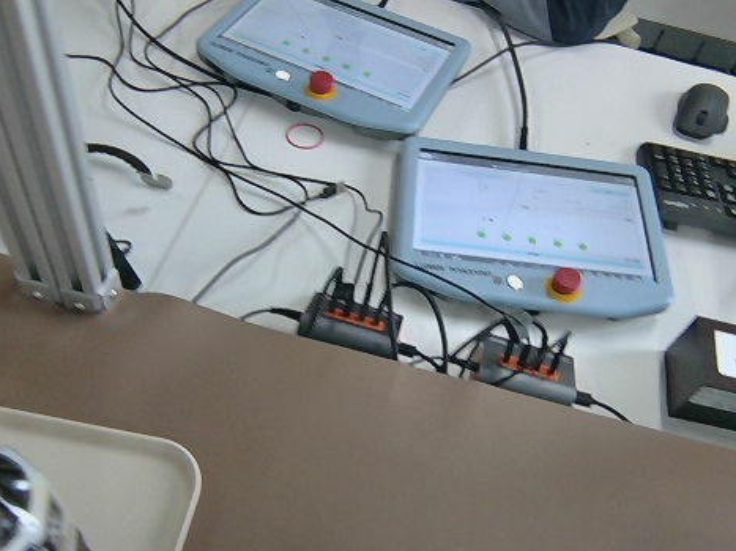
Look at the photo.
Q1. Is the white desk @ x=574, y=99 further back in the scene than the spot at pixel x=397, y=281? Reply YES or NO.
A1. YES.

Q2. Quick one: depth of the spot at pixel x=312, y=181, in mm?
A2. It's about 806 millimeters away.

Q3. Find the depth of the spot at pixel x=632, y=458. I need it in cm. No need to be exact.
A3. That's 57 centimeters.

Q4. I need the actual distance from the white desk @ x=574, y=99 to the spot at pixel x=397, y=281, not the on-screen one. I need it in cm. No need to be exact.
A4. That's roughly 39 centimeters.

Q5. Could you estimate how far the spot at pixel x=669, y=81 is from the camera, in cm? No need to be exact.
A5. It's roughly 99 centimeters from the lens.

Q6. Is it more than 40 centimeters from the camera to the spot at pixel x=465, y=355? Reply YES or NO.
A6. YES.

